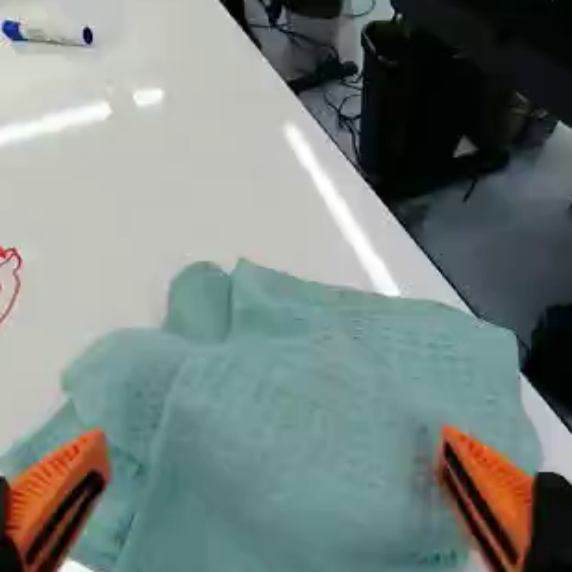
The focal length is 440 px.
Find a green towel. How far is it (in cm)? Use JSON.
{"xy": [273, 532], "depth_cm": 16.5}
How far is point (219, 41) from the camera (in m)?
0.47
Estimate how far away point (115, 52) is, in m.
0.47
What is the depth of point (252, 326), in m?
0.23
